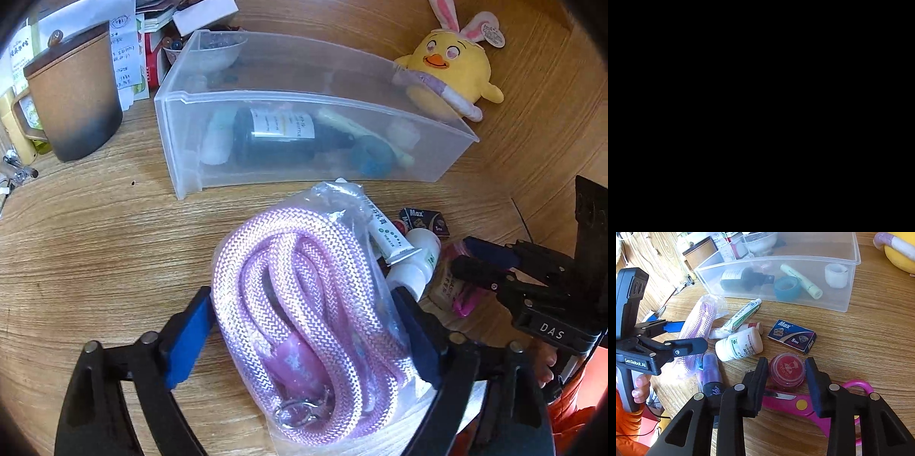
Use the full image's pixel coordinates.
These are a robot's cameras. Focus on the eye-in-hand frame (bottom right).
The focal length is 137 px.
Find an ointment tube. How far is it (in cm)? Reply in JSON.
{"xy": [743, 316], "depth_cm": 16.6}
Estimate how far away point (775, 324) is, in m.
0.166
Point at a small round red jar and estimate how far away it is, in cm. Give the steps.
Location: (786, 371)
Opposite edges: (788, 352), (788, 388)
Size in the image = 388 − 352 = 36 px
Physical size ≈ 3.1 cm
Distance = focal length × physical size ÷ size in the image = 137 × 3.1 ÷ 36 = 11.8 cm
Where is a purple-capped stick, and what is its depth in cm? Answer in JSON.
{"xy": [712, 373], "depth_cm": 12.7}
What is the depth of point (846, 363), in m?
0.124
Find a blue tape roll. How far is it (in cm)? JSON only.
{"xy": [788, 289], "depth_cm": 16.9}
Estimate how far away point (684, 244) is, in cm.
26.7
